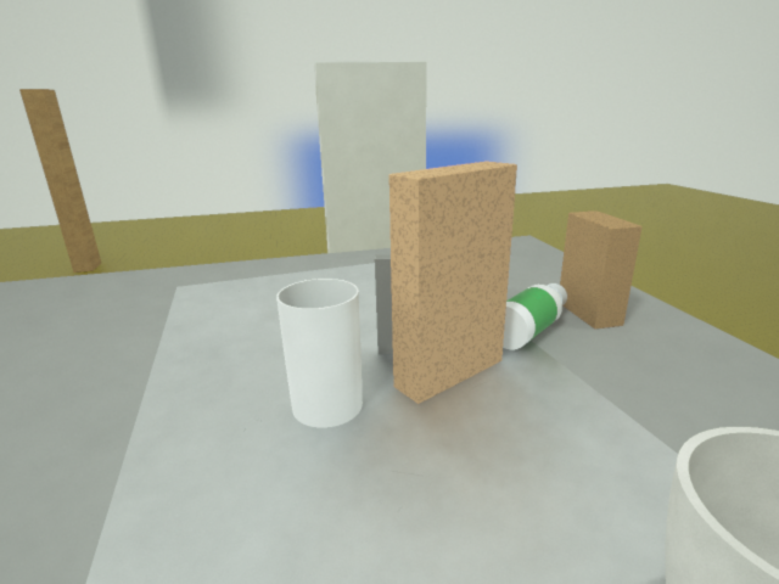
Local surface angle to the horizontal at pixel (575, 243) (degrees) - 90°
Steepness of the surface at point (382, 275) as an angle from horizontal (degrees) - 90°
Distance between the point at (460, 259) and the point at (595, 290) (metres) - 0.220 m
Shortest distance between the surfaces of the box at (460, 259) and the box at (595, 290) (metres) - 0.138 m
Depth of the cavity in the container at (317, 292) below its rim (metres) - 0.098 m
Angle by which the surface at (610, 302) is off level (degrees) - 90°
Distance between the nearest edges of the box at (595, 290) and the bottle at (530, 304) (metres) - 0.014 m
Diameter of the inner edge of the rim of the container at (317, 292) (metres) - 0.061 m
